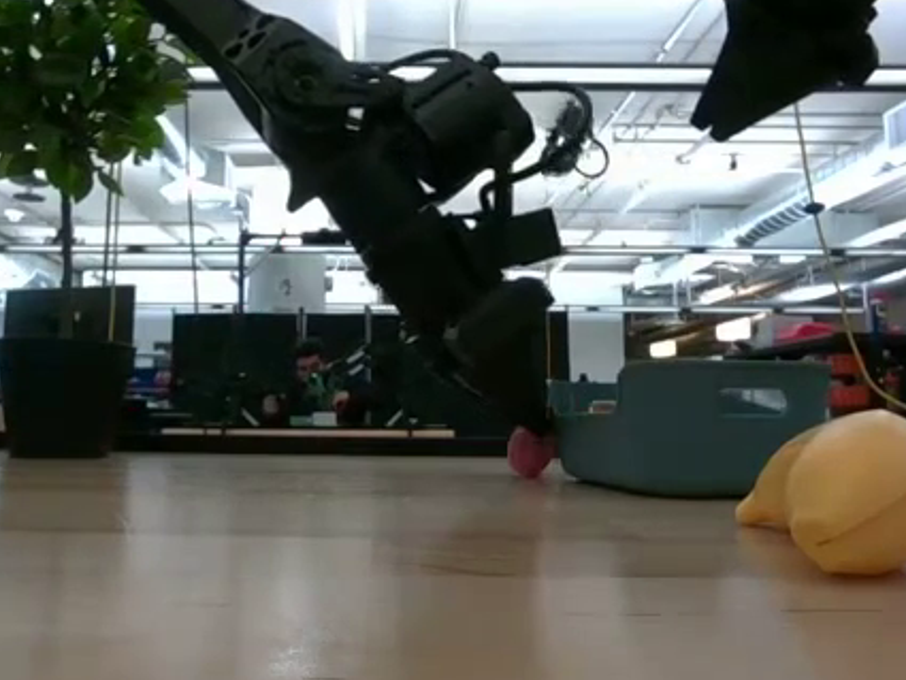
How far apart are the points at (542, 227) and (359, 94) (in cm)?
13.4
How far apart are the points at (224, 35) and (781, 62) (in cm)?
32.5
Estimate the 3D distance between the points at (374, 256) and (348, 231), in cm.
2.3
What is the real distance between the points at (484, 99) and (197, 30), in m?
0.175
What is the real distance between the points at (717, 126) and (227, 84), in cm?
33.2
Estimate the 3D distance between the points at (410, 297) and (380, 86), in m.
0.123
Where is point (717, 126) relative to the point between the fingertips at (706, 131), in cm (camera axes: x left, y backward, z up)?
-1.3, -1.2, 0.7
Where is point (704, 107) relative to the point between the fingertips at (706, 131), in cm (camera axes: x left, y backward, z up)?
1.2, 2.3, 0.8
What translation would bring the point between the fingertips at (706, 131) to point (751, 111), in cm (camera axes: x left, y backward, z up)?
-2.9, 0.2, 1.2
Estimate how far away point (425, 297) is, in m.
0.415
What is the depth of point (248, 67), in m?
0.398
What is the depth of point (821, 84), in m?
0.449
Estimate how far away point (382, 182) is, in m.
0.405
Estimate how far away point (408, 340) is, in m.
0.495
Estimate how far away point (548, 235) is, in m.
0.422
